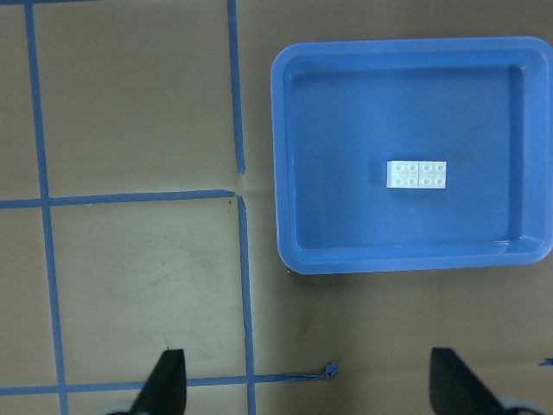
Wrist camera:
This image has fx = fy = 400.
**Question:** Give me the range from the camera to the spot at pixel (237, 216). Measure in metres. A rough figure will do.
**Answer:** 0.50

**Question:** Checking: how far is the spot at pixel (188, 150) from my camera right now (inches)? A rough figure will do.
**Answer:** 19

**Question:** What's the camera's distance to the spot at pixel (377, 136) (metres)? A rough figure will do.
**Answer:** 0.49

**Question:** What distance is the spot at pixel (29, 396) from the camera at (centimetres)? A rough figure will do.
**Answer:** 51

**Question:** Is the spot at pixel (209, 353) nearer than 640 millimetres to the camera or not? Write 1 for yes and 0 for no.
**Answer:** 1

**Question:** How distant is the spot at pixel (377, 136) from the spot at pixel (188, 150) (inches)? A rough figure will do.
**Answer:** 9

